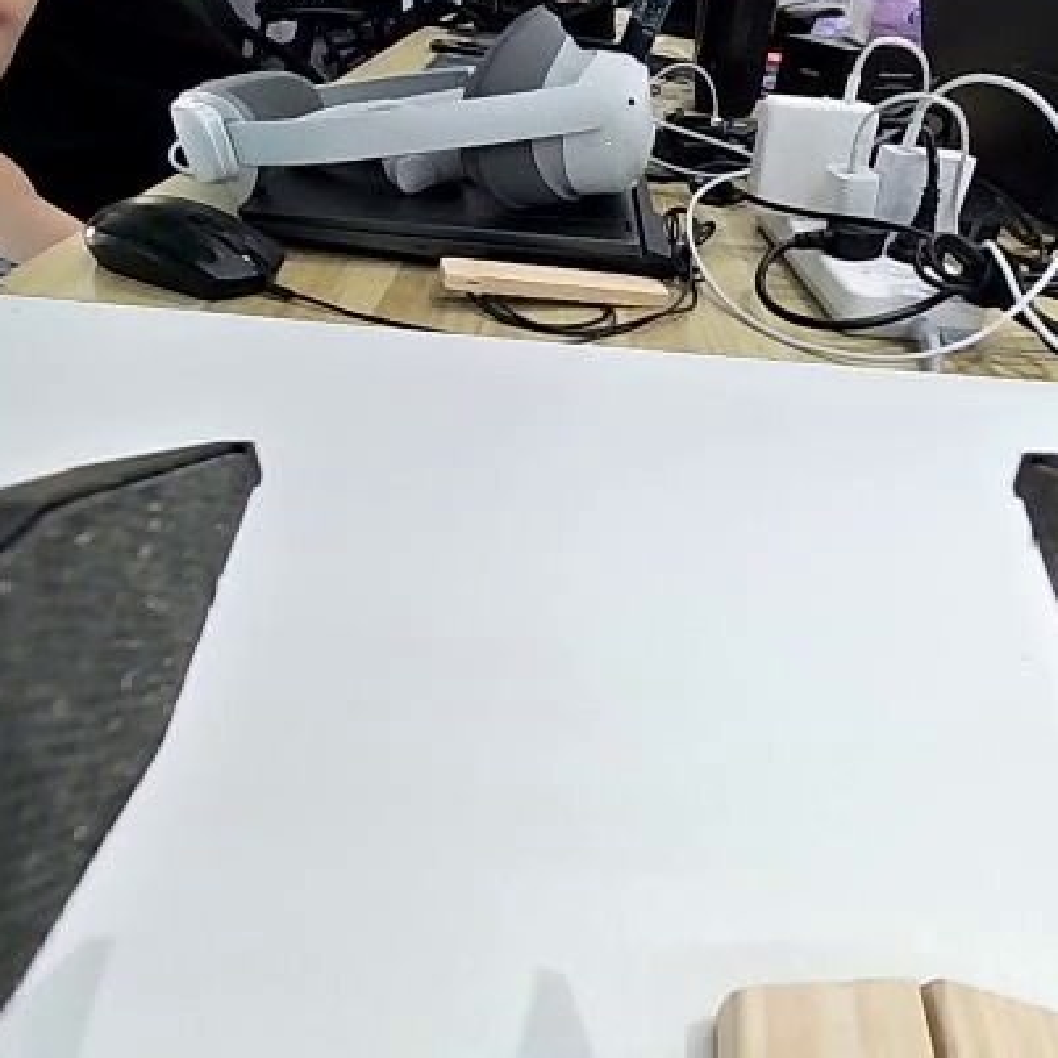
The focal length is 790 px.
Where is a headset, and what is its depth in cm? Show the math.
Position in the image: (546, 125)
Edges: (178, 165), (648, 90)
Size in the image = √((648 − 178)² + (165 − 90)²) = 476 px
Physical size ≈ 29.7 cm
Distance from the camera = focal length × physical size ÷ size in the image = 790 × 29.7 ÷ 476 = 49.3 cm
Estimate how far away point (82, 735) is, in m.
0.066
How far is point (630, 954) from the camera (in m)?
0.173
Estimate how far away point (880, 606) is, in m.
0.276
